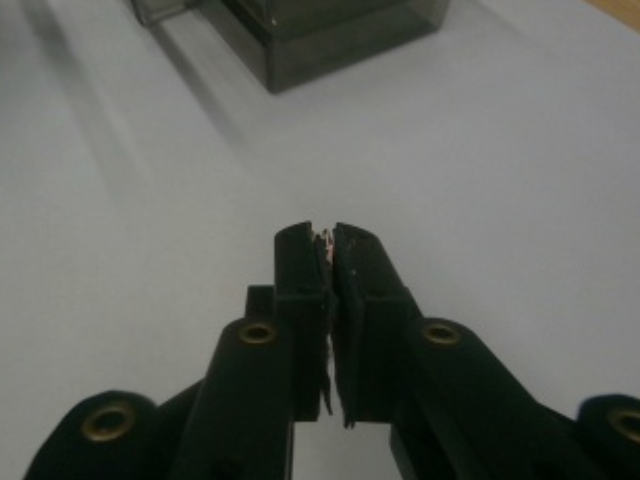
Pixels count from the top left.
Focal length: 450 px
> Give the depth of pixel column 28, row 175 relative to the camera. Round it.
Pixel column 28, row 175 sits about 9 inches away.
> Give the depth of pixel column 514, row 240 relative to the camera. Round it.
Pixel column 514, row 240 sits about 9 inches away.
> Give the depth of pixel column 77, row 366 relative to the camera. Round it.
Pixel column 77, row 366 sits about 7 inches away.
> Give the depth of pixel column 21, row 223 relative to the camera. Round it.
Pixel column 21, row 223 sits about 9 inches away.
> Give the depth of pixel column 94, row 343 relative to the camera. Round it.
Pixel column 94, row 343 sits about 7 inches away.
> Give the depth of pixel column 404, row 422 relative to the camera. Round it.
Pixel column 404, row 422 sits about 3 inches away.
